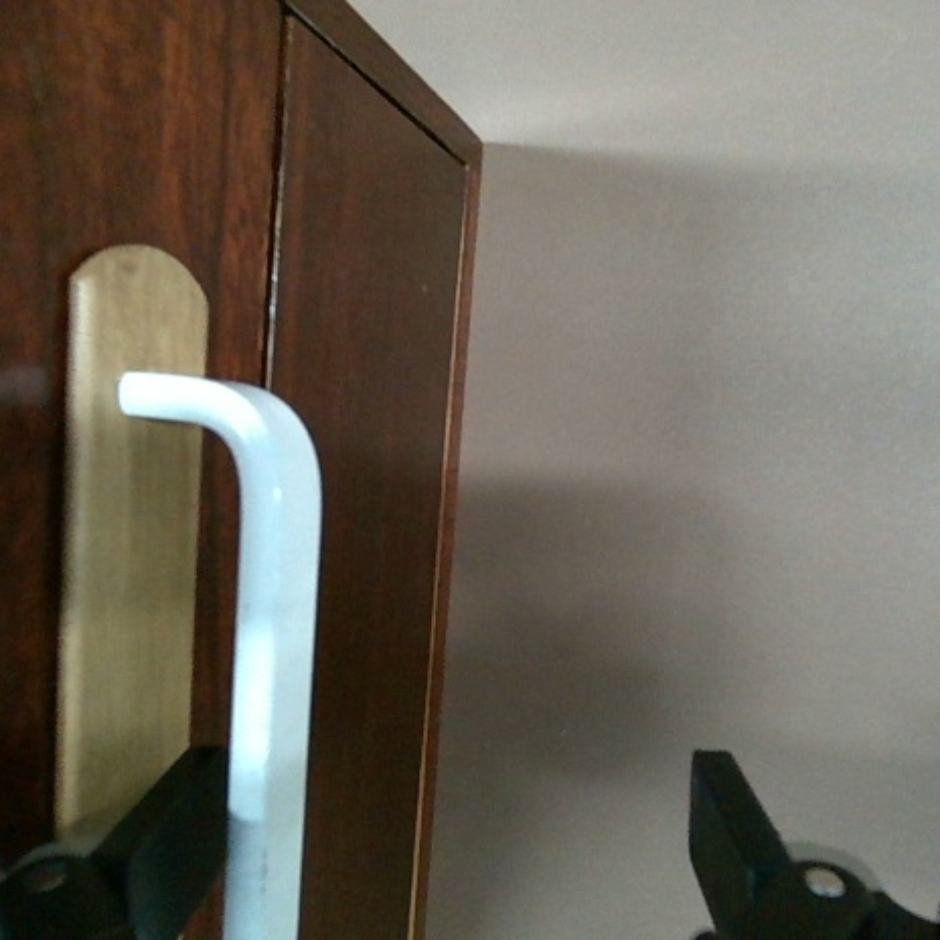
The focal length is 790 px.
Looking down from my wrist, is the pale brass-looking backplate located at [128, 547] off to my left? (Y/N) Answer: Y
